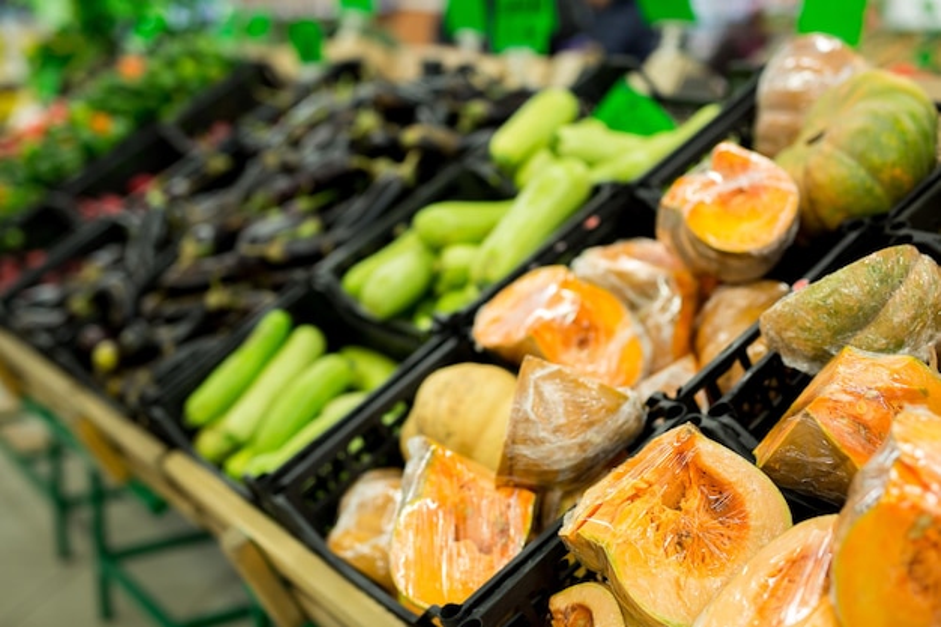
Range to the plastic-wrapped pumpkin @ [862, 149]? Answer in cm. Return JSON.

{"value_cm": 154.6}

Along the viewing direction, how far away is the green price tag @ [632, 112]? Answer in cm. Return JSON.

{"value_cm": 219.0}

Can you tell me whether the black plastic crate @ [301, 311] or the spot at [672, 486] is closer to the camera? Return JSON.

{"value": "spot at [672, 486]"}

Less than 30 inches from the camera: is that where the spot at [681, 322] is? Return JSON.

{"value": false}

